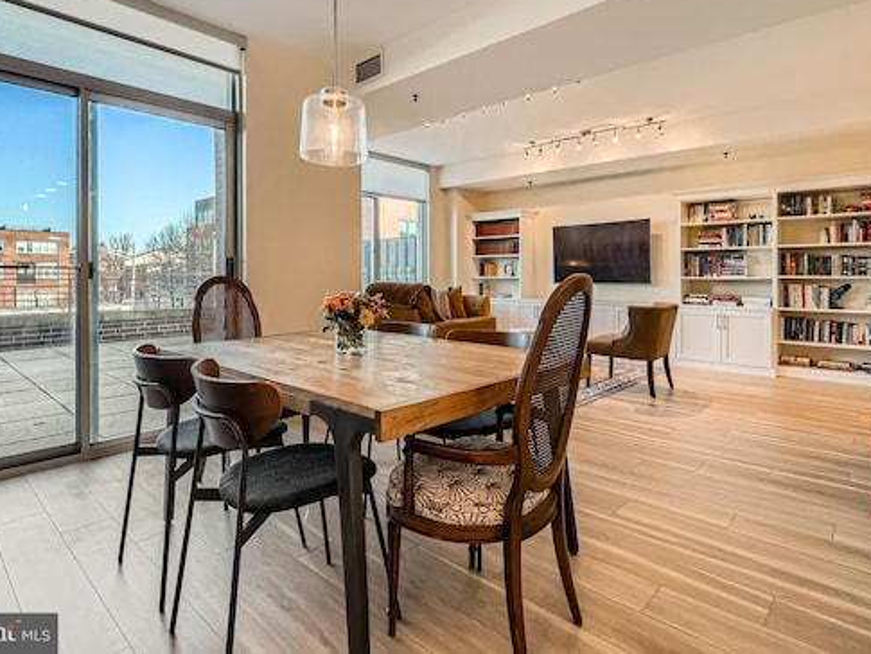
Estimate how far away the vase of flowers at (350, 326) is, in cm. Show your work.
Edge pixels: (323, 316), (387, 316)
Actual size ≈ 27.7 cm
Size in the image = 387 − 323 = 64 px
Focal length ≈ 500 px
Distance = focal length × actual size ÷ size in the image = 500 × 27.7 ÷ 64 = 216.4 cm
